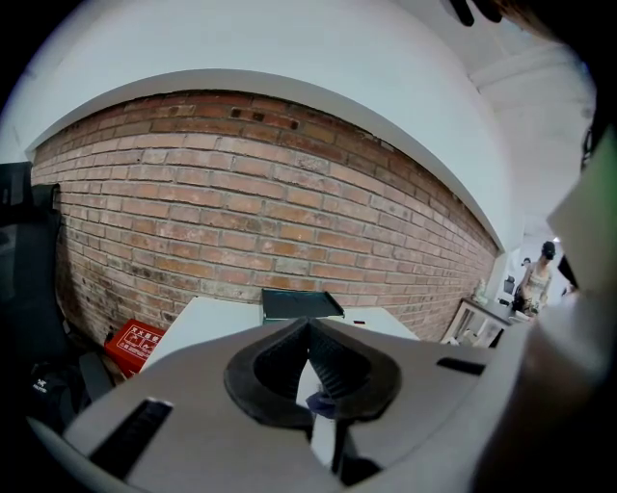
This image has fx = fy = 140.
Quick one: depth of point (241, 316)? Measure in inches.

16.3 inches.

Estimate the camera's range to point (358, 169). Measure in inches.

18.8 inches.

For this image, is the camera closer to point (214, 293) or not, when compared with point (408, 327)?

Yes.

Distance, point (241, 316) to point (358, 169)? Measure in inches.

25.2 inches.

Compute the depth of point (296, 118) in camera coordinates. Measure in inches.

15.5 inches.

What is the distance between the camera and point (272, 276)? Measure in inches.

19.1 inches.

